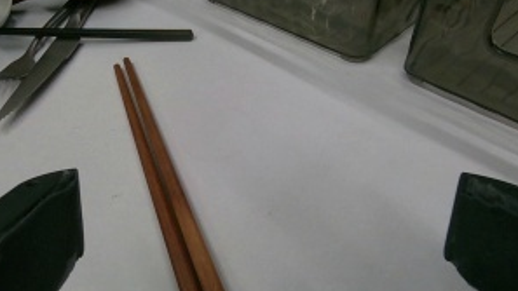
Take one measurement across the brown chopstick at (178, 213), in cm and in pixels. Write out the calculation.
True span ≈ 1.4 cm
Edges: (160, 221), (190, 208)
Span in the image = √((190 - 160)² + (221 - 208)²) = 33 px
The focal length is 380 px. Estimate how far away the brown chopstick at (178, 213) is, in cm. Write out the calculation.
Distance = focal length × true span / span in the image = 380 × 1.4 / 33 = 16.1 cm
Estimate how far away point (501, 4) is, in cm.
15.3
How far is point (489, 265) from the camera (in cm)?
7.6
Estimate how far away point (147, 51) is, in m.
0.26
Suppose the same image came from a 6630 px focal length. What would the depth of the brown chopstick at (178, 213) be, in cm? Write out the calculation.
Distance = focal length × true span / span in the image = 6630 × 1.4 / 33 = 281.3 cm
